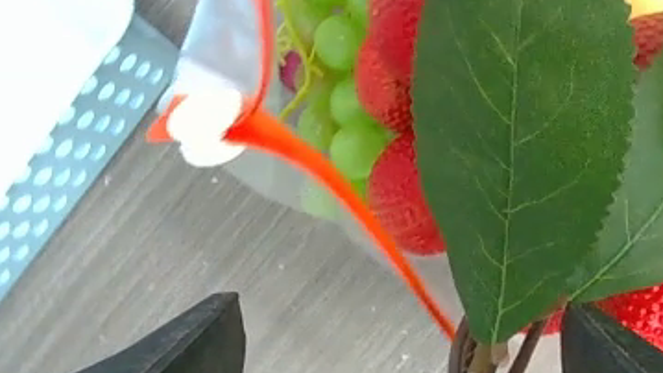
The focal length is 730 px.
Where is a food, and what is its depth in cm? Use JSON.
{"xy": [396, 189], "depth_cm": 20.2}
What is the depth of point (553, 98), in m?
0.117
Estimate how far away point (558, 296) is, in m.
0.133
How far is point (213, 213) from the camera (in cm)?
35.3
